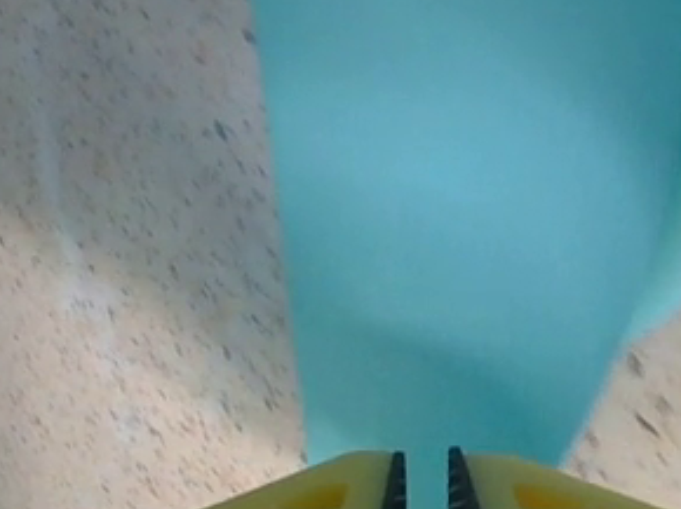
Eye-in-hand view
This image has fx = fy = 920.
> the depth at the turquoise paper at [482, 52]?
5.6 inches
> the depth at the point at [130, 43]?
8.7 inches
> the depth at the point at [268, 151]?
7.6 inches
> the depth at the point at [625, 57]?
4.8 inches
